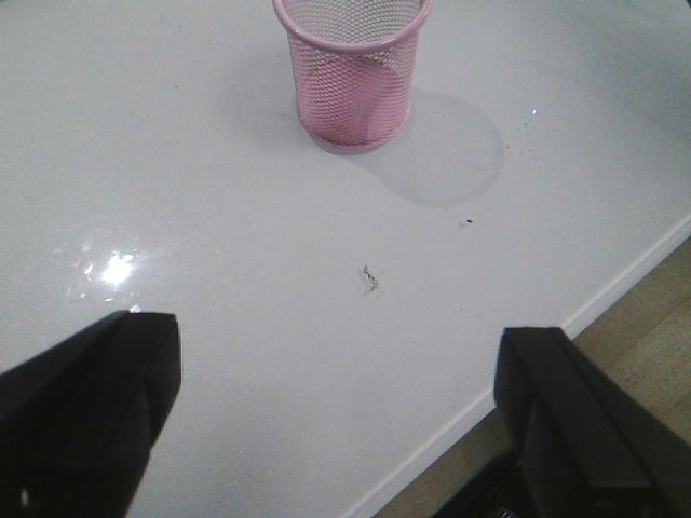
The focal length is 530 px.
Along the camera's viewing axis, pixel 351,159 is thirty-six centimetres out.
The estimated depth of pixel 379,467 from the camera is twenty-eight centimetres.
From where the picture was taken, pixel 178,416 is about twenty-nine centimetres away.
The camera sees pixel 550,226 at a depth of thirty-four centimetres.
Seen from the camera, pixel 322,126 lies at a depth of thirty-five centimetres.
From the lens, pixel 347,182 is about thirty-five centimetres away.
